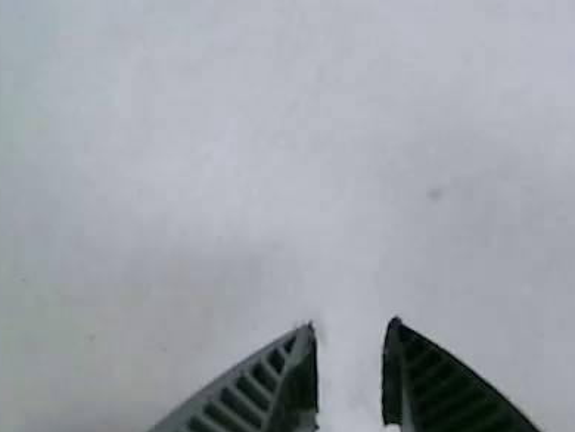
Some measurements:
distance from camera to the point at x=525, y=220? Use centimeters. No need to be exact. 20 cm
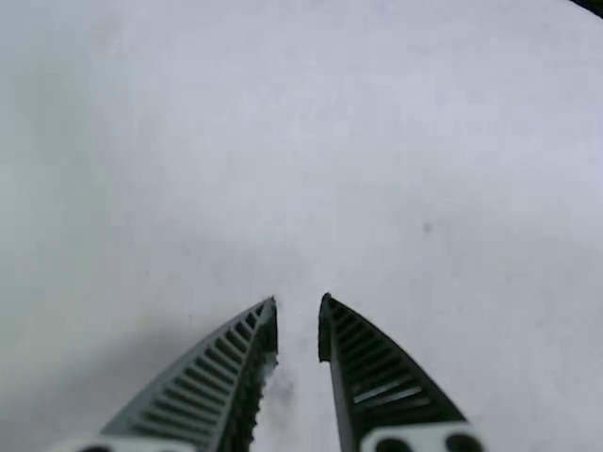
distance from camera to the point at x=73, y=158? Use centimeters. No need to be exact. 16 cm
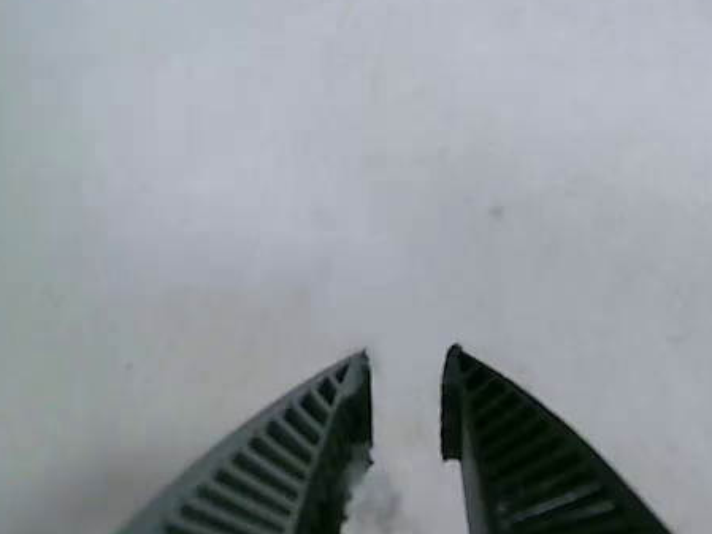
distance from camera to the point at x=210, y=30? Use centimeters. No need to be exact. 21 cm
